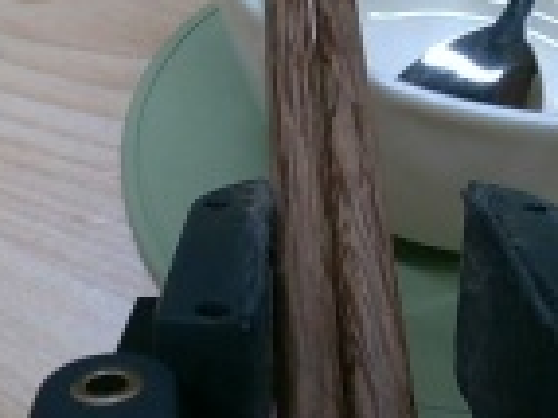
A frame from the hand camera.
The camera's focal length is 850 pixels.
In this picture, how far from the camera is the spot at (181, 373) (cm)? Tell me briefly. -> In camera coordinates, the spot at (181, 373) has a depth of 7.4 centimetres.
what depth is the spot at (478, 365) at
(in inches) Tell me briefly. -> From the viewpoint of this photo, the spot at (478, 365) is 3.7 inches away.
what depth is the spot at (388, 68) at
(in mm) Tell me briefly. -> Looking through the camera, the spot at (388, 68) is about 212 millimetres away.
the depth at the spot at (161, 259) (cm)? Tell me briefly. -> The range from the camera to the spot at (161, 259) is 18.7 centimetres.
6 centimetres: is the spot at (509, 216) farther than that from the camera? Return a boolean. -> true
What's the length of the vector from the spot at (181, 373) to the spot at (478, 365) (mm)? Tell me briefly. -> The spot at (478, 365) lies at a distance from the spot at (181, 373) of about 36 millimetres.
